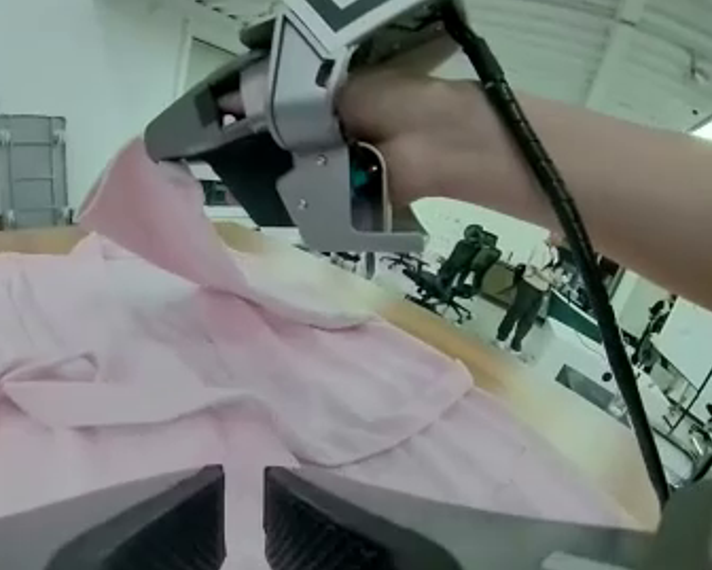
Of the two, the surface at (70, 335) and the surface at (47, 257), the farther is the surface at (47, 257).
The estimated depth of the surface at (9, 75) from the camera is 144.3 centimetres.
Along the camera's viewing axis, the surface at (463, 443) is 27.9 centimetres out.
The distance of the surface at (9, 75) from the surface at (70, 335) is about 350.1 centimetres.
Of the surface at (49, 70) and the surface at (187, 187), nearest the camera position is the surface at (187, 187).
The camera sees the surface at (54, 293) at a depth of 22.4 centimetres.
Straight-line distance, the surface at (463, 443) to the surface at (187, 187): 31.1 centimetres.
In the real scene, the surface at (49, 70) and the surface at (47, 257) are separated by 335.0 centimetres, point to point.
